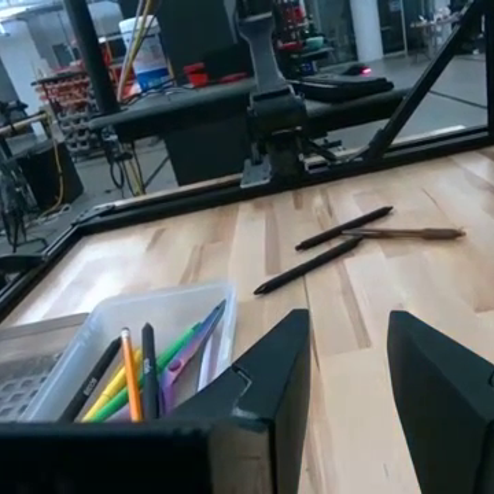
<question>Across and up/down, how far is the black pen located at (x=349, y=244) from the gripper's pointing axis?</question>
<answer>Right: 3.5 cm and down: 11.3 cm.</answer>
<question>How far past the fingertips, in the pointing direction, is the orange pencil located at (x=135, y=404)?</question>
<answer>15.9 cm.</answer>
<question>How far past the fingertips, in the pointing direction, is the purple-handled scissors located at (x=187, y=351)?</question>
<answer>23.1 cm.</answer>
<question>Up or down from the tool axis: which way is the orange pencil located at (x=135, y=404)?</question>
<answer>Down.</answer>
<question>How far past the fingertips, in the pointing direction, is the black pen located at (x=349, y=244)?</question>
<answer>39.0 cm.</answer>
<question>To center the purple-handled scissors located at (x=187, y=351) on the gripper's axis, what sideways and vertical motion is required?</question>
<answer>Left: 11.5 cm and down: 15.5 cm.</answer>
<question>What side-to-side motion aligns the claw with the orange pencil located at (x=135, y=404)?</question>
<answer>Left: 13.3 cm.</answer>
